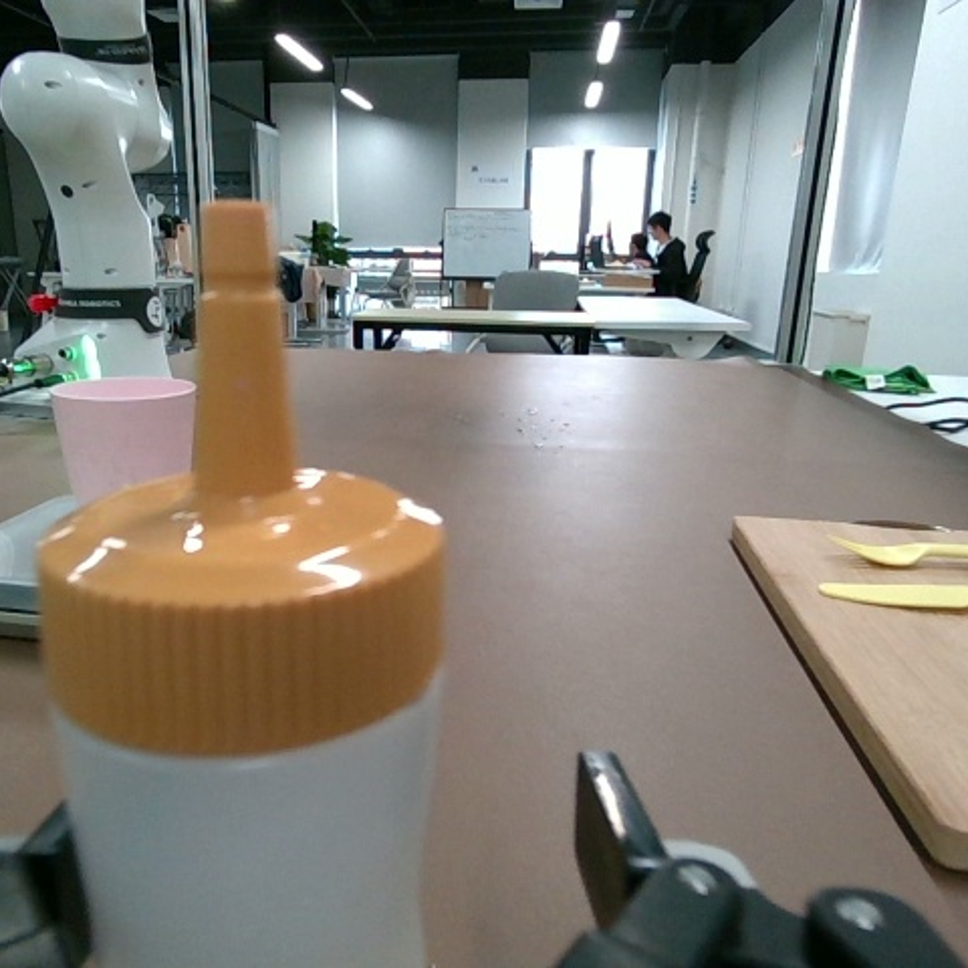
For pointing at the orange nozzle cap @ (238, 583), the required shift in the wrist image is up.
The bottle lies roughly 4 inches from the fingertips.
